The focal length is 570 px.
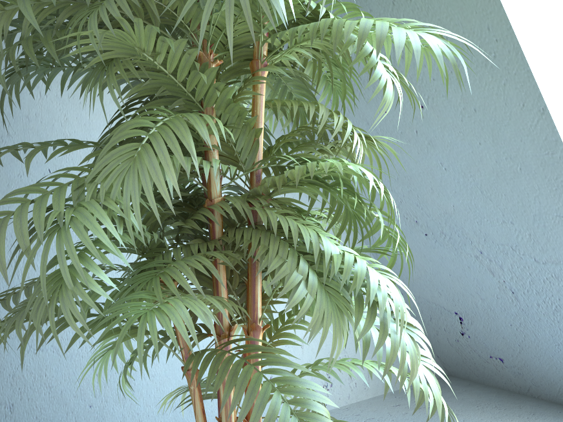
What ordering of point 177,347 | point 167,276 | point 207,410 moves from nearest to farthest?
1. point 177,347
2. point 167,276
3. point 207,410

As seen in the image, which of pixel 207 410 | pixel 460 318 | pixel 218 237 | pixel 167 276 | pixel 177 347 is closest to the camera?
pixel 177 347

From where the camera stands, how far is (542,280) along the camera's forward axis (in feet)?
6.80

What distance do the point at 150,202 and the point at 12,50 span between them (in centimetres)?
32

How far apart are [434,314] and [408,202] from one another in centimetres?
71

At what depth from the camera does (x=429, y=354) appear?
0.90 metres

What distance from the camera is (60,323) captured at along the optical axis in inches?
39.3

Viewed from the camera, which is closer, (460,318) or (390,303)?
(390,303)

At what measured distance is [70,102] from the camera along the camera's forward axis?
197 cm

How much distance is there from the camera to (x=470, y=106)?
178 cm

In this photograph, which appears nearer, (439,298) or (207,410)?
(207,410)

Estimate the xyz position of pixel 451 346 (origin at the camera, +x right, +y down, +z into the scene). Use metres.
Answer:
(0.83, 0.67, 2.81)

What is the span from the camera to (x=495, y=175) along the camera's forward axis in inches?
74.7

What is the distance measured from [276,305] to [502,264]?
914 mm

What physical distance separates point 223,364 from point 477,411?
6.27 ft

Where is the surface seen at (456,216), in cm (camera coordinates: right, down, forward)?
(66, 2, 216)

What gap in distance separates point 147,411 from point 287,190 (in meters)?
1.36

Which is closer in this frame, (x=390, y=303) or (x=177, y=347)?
(x=177, y=347)

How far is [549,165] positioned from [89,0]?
142 cm

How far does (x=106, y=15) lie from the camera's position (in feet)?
2.56

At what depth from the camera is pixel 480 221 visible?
2.09 metres

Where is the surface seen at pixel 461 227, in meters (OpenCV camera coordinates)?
(0.68, 0.06, 2.18)

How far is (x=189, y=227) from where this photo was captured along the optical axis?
101cm
